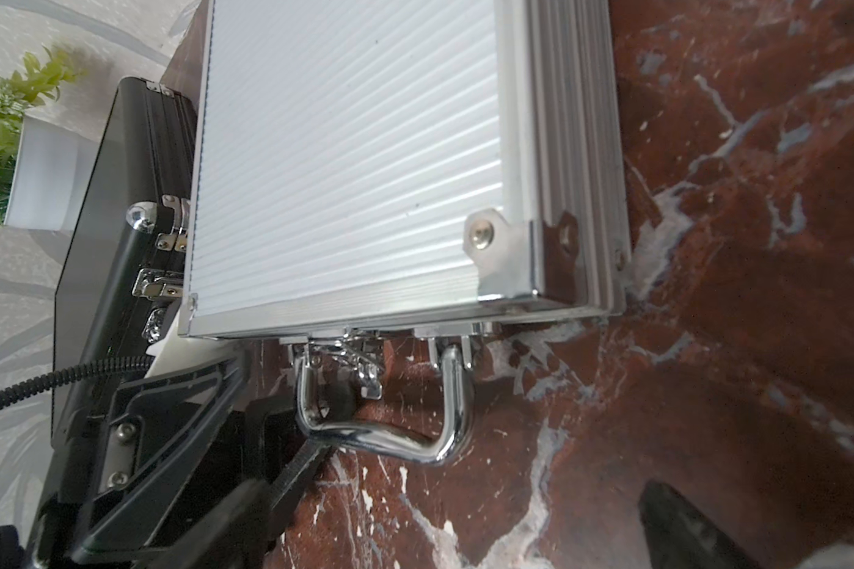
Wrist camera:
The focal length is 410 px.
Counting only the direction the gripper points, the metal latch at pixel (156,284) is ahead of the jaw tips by 21.3 centimetres.
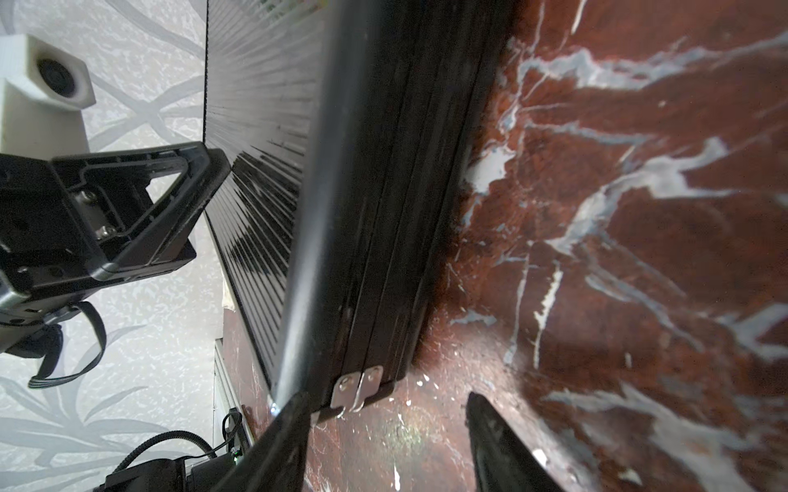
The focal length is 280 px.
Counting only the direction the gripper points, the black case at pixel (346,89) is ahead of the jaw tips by 2.3 centimetres.
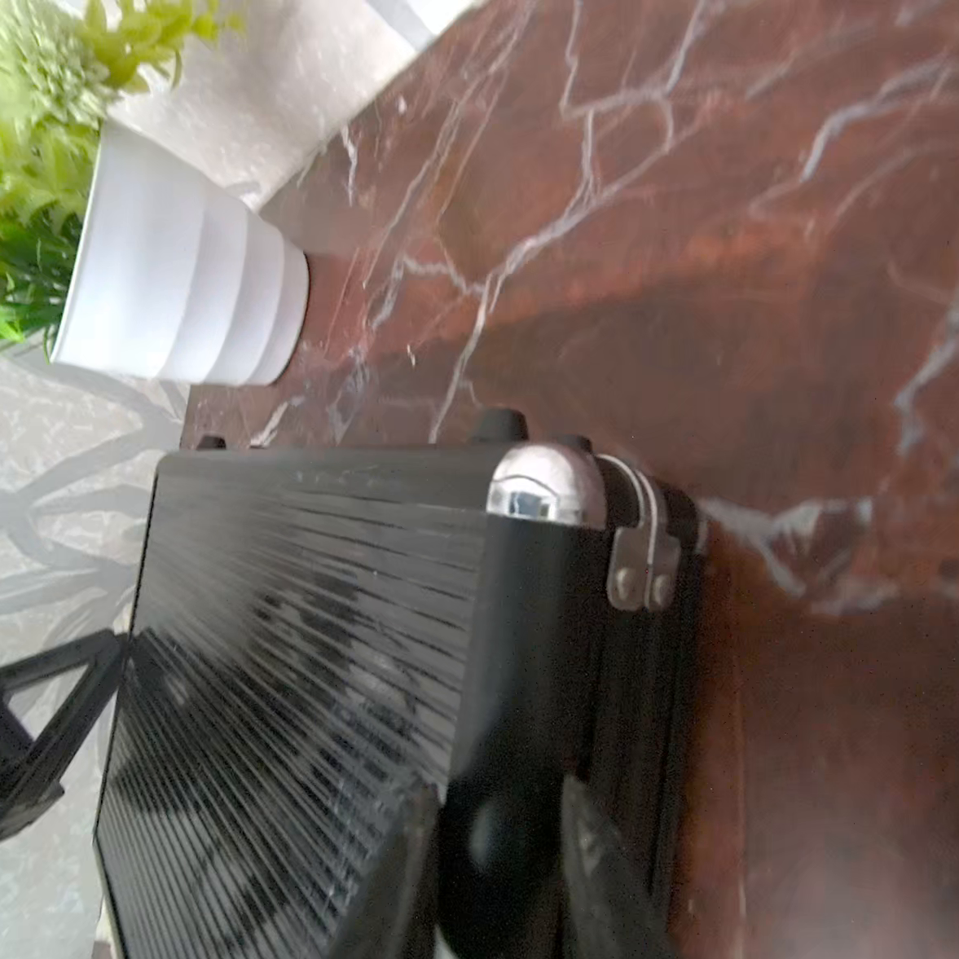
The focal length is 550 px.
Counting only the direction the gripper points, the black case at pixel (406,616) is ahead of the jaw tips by 3.8 centimetres.
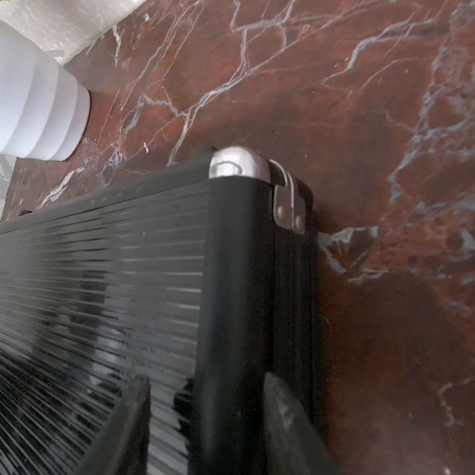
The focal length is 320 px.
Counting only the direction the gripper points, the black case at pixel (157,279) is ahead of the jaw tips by 3.1 centimetres.
